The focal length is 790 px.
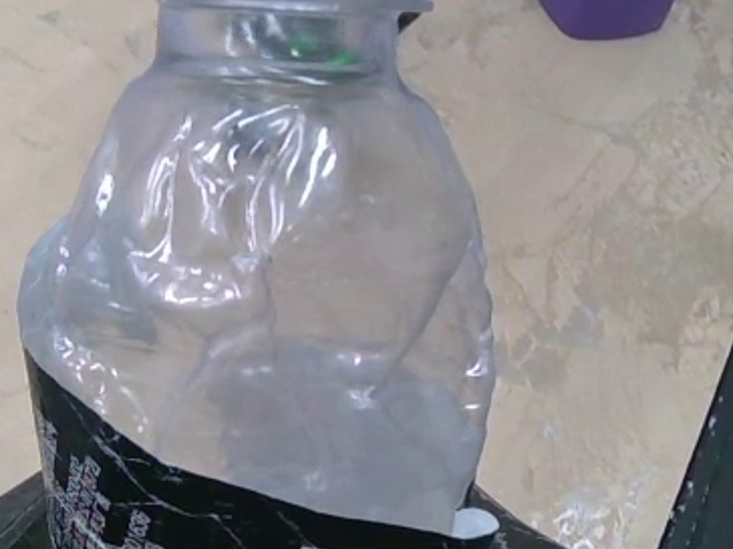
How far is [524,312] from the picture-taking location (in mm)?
461

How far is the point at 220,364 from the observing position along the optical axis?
7.3 cm

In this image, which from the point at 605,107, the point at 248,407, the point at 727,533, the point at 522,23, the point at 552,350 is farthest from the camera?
the point at 522,23

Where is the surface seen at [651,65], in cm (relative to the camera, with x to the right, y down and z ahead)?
(21.1, -15.4, 61.6)

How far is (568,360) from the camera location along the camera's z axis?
0.444 m

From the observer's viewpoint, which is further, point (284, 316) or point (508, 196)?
point (508, 196)

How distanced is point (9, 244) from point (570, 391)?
33.4 cm

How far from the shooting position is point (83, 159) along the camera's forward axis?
1.649 ft

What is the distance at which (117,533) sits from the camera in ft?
0.250

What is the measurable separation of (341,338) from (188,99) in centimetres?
2.8

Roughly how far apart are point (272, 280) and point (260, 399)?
1.1cm

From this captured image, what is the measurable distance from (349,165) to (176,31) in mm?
22

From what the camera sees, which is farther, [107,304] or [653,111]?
[653,111]

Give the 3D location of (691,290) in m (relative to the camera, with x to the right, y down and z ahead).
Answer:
(0.193, 0.011, 0.485)

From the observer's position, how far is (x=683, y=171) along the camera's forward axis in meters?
0.548

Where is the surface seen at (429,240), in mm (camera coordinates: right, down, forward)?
(6, -3, 83)

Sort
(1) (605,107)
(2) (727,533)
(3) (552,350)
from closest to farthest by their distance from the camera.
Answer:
(2) (727,533) < (3) (552,350) < (1) (605,107)

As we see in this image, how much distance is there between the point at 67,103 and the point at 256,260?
511 millimetres

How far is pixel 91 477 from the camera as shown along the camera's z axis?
0.076 m

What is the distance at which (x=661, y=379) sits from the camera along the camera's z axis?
443mm

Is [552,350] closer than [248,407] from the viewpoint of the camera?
No

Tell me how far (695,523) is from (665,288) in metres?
0.149

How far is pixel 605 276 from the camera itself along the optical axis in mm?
484
